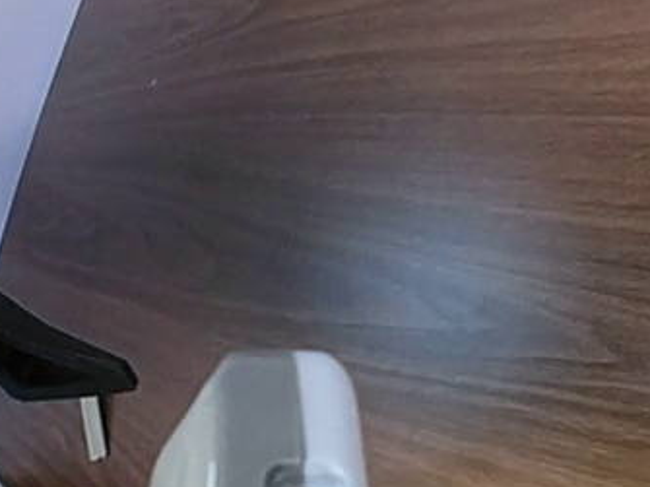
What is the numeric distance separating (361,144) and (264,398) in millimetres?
307

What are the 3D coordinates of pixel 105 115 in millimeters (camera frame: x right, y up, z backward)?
(-211, 123, -603)

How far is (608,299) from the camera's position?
0.25 metres

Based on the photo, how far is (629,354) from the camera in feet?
0.78

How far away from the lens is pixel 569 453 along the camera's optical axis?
0.24 meters

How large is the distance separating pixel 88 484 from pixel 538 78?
0.42 m

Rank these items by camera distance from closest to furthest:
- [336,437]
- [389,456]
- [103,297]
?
1. [336,437]
2. [389,456]
3. [103,297]

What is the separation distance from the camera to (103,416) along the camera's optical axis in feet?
1.54

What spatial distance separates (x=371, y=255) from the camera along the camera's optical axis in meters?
0.34

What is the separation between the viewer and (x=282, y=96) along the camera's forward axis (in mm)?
421

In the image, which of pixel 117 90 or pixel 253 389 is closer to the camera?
pixel 253 389

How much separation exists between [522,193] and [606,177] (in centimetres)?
4.0

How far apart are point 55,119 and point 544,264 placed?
1.983 ft

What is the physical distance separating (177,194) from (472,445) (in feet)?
0.97

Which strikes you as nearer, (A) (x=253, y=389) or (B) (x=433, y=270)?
(A) (x=253, y=389)

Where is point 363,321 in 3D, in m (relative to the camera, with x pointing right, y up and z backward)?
(0.020, -0.039, -0.331)

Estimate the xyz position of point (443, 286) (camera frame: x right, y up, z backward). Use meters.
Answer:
(0.055, -0.020, -0.305)

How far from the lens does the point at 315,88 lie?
15.79 inches

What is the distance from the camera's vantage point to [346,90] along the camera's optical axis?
383 millimetres

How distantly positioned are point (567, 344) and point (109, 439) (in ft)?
1.13

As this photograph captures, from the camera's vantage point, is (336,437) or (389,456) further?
(389,456)

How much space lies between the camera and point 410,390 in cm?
30.1

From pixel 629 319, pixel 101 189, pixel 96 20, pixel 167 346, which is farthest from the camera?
pixel 96 20
